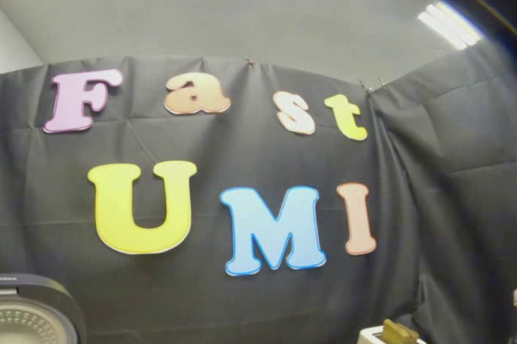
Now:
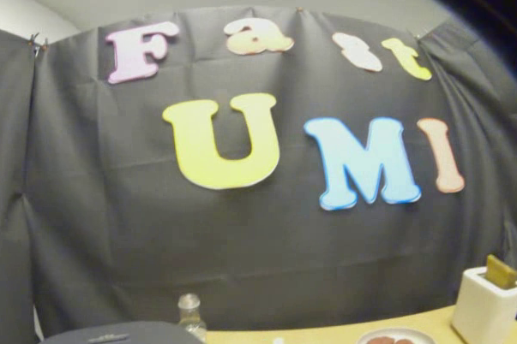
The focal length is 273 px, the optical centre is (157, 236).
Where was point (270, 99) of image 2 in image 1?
[191, 168]
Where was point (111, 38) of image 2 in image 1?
[56, 80]
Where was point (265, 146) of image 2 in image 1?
[178, 216]
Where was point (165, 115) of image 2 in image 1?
[90, 175]
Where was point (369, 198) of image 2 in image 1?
[274, 265]
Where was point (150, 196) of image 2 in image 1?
[66, 254]
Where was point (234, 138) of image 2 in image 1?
[151, 205]
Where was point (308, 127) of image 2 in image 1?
[224, 196]
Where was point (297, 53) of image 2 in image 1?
[233, 114]
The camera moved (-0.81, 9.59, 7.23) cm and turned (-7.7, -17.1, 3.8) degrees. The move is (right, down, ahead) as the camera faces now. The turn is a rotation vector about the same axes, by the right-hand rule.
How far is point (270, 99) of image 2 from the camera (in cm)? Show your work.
Same point in image 1: (191, 168)
Lens distortion: too large to triangulate
Depth ≈ 68.9 cm
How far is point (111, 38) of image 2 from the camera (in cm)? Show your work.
Same point in image 1: (56, 80)
Lens distortion: too large to triangulate
Depth ≈ 87.9 cm
